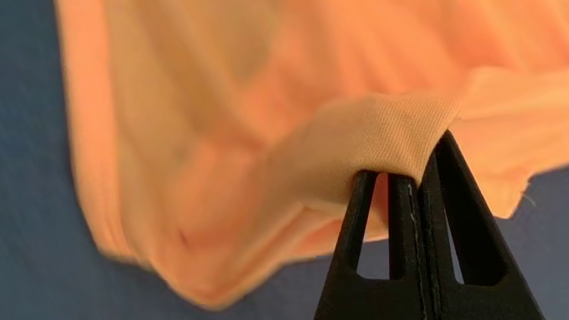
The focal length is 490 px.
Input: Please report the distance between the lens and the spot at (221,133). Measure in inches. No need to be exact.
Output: Approximately 8 in.
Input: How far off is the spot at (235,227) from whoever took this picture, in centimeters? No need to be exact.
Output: Roughly 20 cm.
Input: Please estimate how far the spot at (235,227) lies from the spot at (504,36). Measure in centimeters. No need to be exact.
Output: Roughly 17 cm in a straight line.
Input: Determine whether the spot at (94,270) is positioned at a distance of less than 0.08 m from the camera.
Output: no
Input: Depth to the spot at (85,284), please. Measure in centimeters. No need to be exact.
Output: Around 19 cm.
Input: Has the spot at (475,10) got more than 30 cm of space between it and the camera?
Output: no
